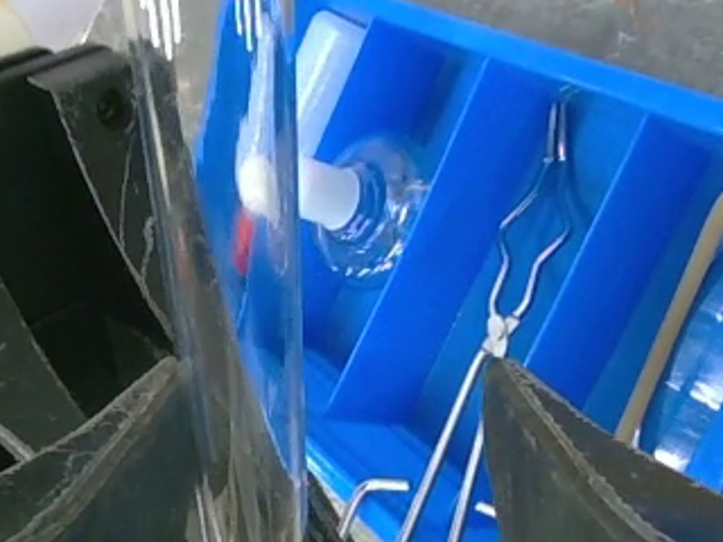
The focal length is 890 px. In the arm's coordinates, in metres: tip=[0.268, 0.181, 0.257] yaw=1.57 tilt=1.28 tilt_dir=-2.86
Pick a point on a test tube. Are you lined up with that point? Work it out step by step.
Test tube: at (193, 86)
Going straight down, the gripper lands at: (720, 443)
Gap right in the picture ≈ 0.027 m (measured in the arm's xy plane; from this camera angle, the point appears left of the landing spot)
Gap up in the picture ≈ 0.025 m
Picture right, in the arm's axes = (cos(yaw), sin(yaw)) = (cos(1.57), sin(1.57)) = (0.001, 1.000)
Picture up, in the arm's axes = (-sin(yaw), cos(yaw)) = (-1.000, 0.001)
Move = gap right * picture right + gap up * picture up = 0.027 * (0.001, 1.000) + 0.025 * (-1.000, 0.001) = (-0.025, 0.027) m
New position = tip + move = (0.268, 0.181) + (-0.025, 0.027) = (0.243, 0.208) m
Length of the move = sqrt((-0.025)^2 + 0.027^2) = 0.037 m
Lined up (within 0.02 m)? 0.037 >= 0.02, so no
